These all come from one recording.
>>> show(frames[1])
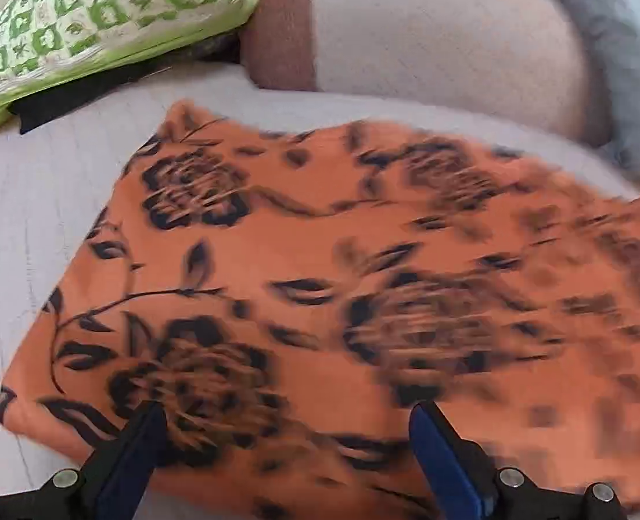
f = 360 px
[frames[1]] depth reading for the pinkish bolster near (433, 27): 15 inches
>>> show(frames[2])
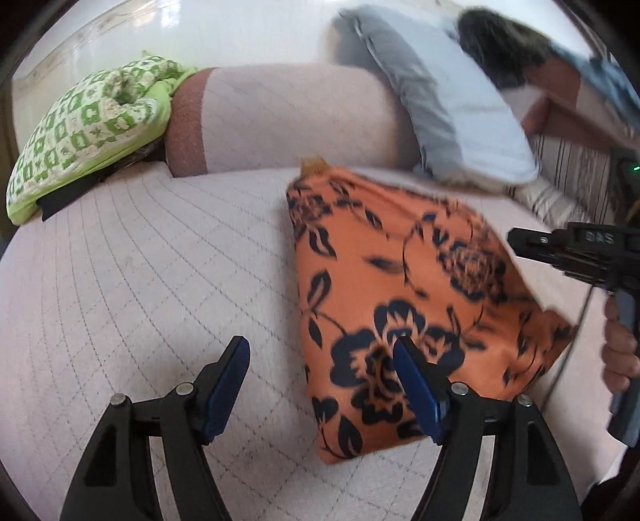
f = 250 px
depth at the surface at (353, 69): 18 inches
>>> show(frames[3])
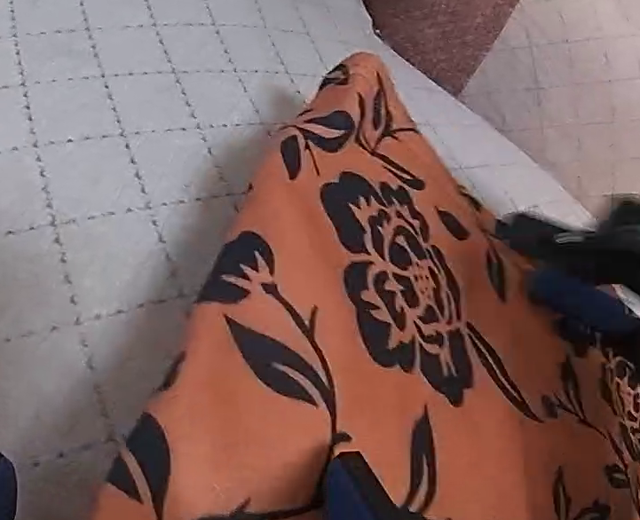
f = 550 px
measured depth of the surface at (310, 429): 5 inches
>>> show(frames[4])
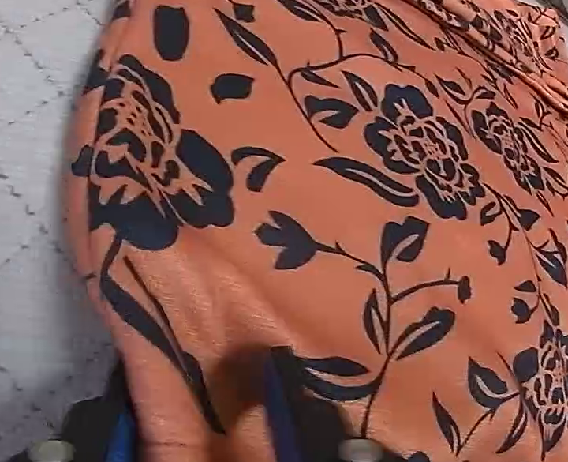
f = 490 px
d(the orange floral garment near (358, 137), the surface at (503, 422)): 5 inches
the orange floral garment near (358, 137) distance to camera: 8 inches
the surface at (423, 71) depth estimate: 11 inches
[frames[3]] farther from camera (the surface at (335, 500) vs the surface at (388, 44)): the surface at (388, 44)
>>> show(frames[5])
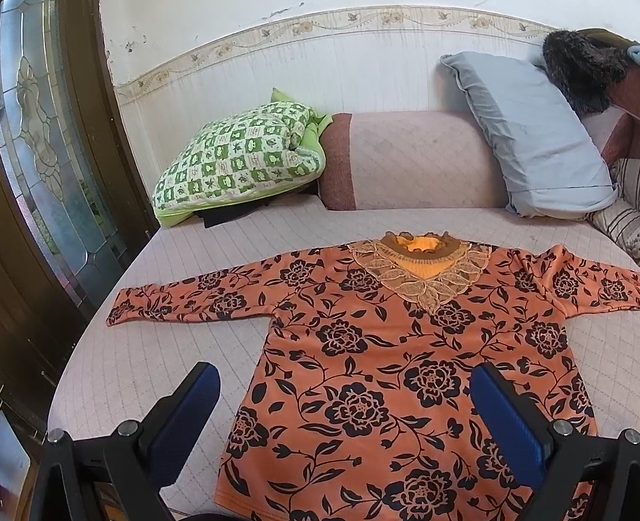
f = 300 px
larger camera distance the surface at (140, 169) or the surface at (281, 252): the surface at (140, 169)
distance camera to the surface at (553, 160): 21 inches
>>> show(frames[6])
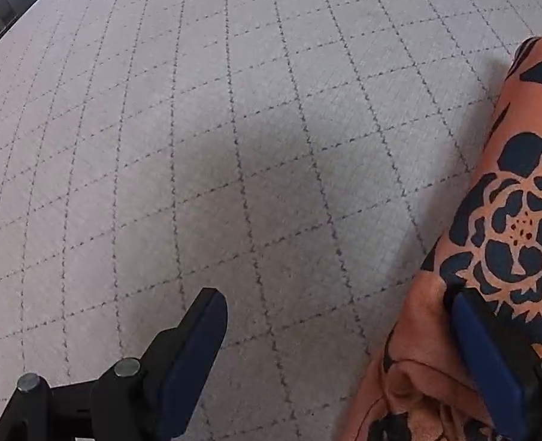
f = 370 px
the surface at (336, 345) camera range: 5 inches
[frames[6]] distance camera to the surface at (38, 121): 9 inches
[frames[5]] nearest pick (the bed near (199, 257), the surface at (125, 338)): the surface at (125, 338)
